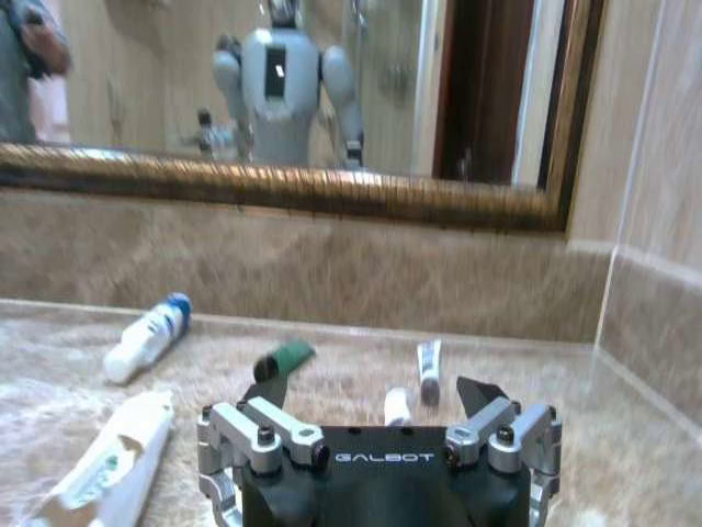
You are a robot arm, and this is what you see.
- i need the depth for the surface at (457, 370)
- 480 mm.
- Estimate how far from the lens the surface at (263, 182) is.
- 507 mm.
- The surface at (263, 182) is how far from the surface at (457, 370)?
- 332 mm.
- Along the viewing direction, how far away is the surface at (136, 56)?
- 2460 mm.
- At what distance from the camera does the surface at (191, 36) appear?
- 2787 mm.
- Which is farther from the spot the photo was taken from, the surface at (191, 115) or the surface at (122, 161)?
- The surface at (191, 115).
